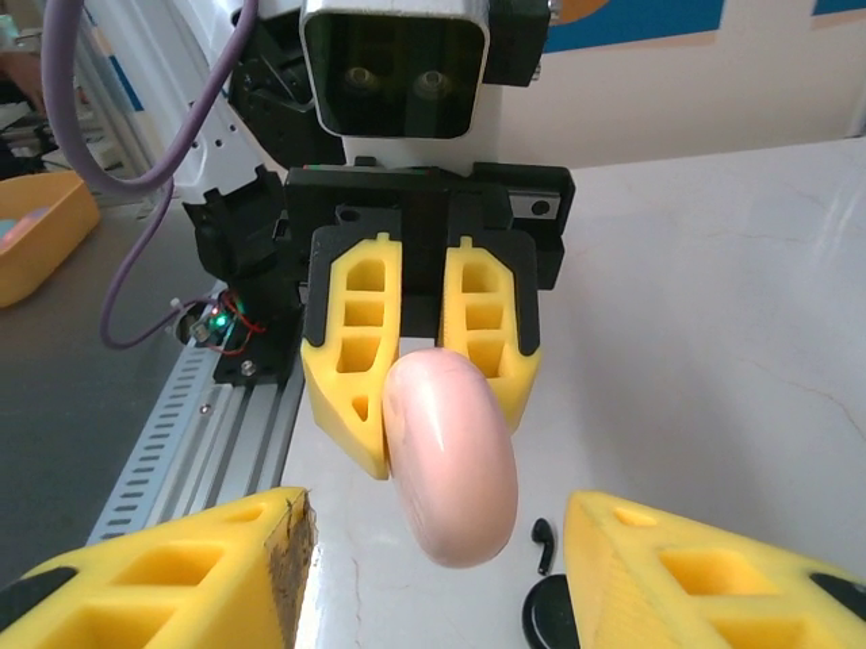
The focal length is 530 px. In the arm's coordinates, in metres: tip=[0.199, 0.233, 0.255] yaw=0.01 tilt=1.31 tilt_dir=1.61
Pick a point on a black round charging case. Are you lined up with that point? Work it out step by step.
Black round charging case: at (550, 619)
Going straight down, the gripper lands at: (443, 541)
Error right in the image: about 0.038 m
Error up in the image: about 0.060 m (measured parallel to the ground, though from here the point appears below the landing spot)
Image right, in the arm's axes = (cos(yaw), sin(yaw)) = (cos(0.01), sin(0.01)) = (1.000, 0.010)
Image up, in the arm's axes = (-sin(yaw), cos(yaw)) = (-0.010, 1.000)
Move = error right * image right + error up * image up = 0.038 * (1.000, 0.010) + 0.060 * (-0.010, 1.000) = (0.037, 0.060) m
New position = tip + move = (0.199, 0.233) + (0.037, 0.060) = (0.236, 0.293) m
Length of the move = sqrt(0.037^2 + 0.060^2) = 0.070 m
Lined up (within 0.02 m)? 0.070 >= 0.02, so no
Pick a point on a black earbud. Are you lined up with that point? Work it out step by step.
Black earbud: at (543, 538)
Going straight down, the gripper lands at: (443, 541)
Error right in the image: about 0.042 m
Error up in the image: about 0.111 m
Image right, in the arm's axes = (cos(yaw), sin(yaw)) = (cos(0.01), sin(0.01)) = (1.000, 0.010)
Image up, in the arm's axes = (-sin(yaw), cos(yaw)) = (-0.010, 1.000)
Move = error right * image right + error up * image up = 0.042 * (1.000, 0.010) + 0.111 * (-0.010, 1.000) = (0.041, 0.111) m
New position = tip + move = (0.199, 0.233) + (0.041, 0.111) = (0.240, 0.344) m
Length of the move = sqrt(0.041^2 + 0.111^2) = 0.118 m
Lined up (within 0.02 m)? 0.118 >= 0.02, so no
